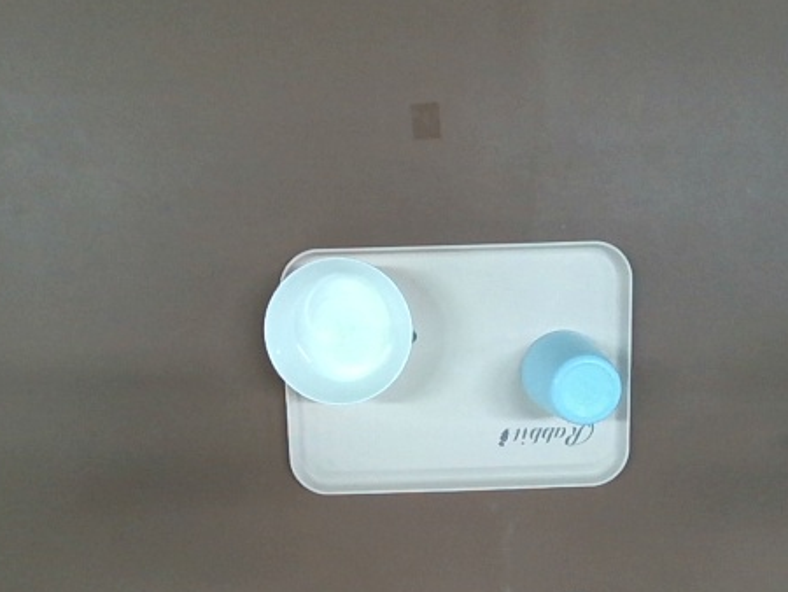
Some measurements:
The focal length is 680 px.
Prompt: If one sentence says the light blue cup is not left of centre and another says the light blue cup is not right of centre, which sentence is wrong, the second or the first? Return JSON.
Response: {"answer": "the second"}

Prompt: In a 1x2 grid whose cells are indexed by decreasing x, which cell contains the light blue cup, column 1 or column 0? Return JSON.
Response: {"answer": "column 0"}

